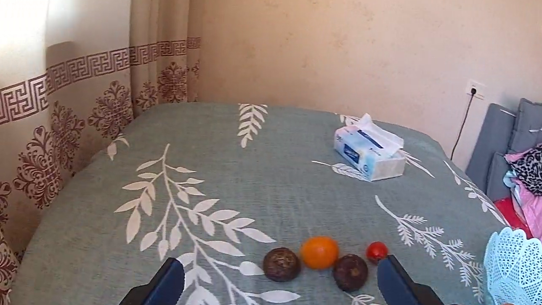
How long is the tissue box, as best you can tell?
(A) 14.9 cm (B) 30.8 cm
A
